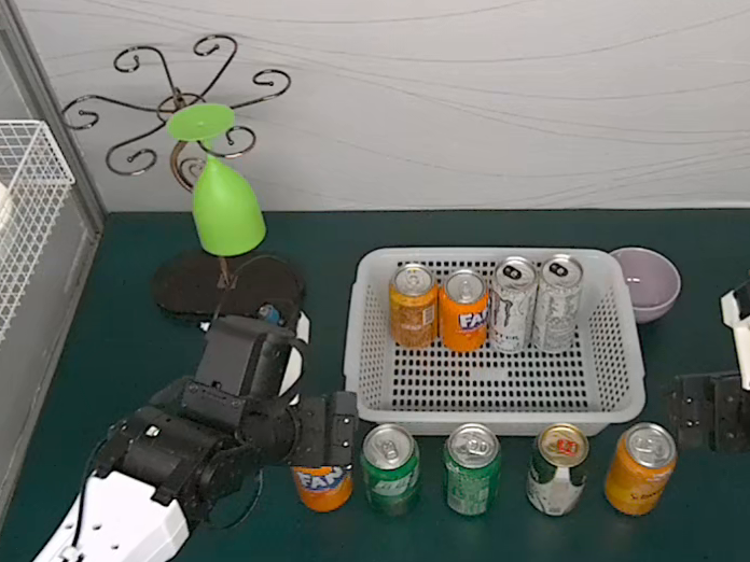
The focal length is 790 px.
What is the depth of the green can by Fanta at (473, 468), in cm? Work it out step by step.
Real size ~ 11.7 cm
Endpoints: (473, 419), (473, 517)
Apparent size = 517 - 419 = 98 px
Depth = focal length * real size / apparent size = 790 * 11.7 / 98 = 94.3 cm
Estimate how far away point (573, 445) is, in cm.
86.5
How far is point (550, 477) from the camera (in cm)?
85.9
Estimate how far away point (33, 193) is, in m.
0.75
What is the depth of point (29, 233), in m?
0.74
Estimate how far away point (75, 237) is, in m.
1.23
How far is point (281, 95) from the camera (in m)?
0.91
